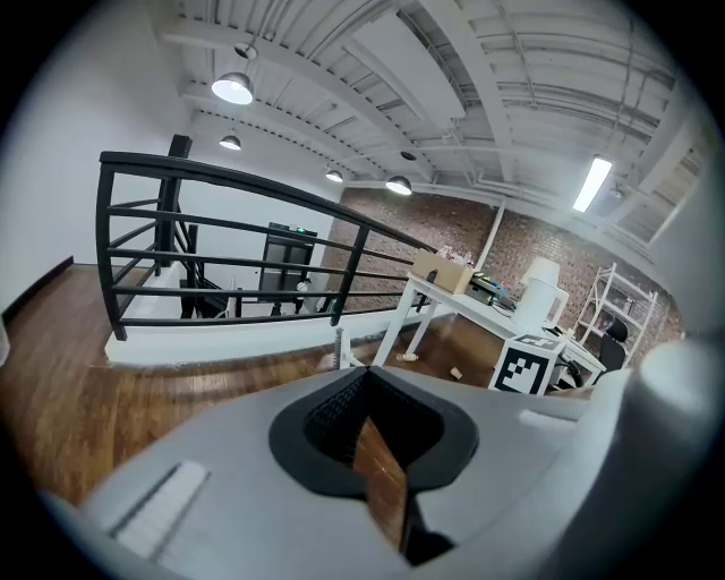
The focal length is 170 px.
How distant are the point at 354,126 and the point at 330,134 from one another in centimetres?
92.2

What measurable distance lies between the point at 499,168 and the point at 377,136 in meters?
2.53

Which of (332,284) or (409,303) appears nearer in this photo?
(409,303)

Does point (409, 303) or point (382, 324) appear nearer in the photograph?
point (409, 303)

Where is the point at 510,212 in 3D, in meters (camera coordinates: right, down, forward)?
(2.864, -1.431, 2.580)

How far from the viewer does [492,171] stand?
2479 millimetres

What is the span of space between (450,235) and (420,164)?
1.72 m

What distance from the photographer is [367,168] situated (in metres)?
4.55

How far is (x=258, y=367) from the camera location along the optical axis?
846 millimetres

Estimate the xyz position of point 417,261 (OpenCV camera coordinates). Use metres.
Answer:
(0.271, -0.123, 0.834)

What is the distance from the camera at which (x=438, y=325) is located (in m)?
2.36

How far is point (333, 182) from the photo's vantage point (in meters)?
5.64

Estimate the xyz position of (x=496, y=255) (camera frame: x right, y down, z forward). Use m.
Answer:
(2.576, -0.584, 2.800)

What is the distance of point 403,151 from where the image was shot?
8.377ft

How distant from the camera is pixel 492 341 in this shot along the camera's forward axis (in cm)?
239.4

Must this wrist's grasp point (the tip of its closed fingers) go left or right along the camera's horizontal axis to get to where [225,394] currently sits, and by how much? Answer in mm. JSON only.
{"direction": "left", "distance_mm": 674}

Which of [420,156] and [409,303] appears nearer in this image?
[409,303]

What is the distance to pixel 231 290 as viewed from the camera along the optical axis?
0.75m

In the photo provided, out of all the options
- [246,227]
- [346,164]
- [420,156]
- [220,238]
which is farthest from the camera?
[346,164]

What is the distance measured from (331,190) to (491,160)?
5048 millimetres

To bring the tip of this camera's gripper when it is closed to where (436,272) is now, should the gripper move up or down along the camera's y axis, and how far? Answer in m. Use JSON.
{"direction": "up", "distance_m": 0.115}

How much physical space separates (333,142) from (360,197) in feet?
7.15

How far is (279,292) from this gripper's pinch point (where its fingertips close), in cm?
95.9

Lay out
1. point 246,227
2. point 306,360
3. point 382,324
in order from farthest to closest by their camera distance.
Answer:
point 382,324 → point 306,360 → point 246,227

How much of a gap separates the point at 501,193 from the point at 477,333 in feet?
9.15

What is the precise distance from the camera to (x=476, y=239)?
10.209 feet

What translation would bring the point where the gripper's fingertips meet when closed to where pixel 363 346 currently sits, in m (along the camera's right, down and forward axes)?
(-0.012, 0.462, 1.298)
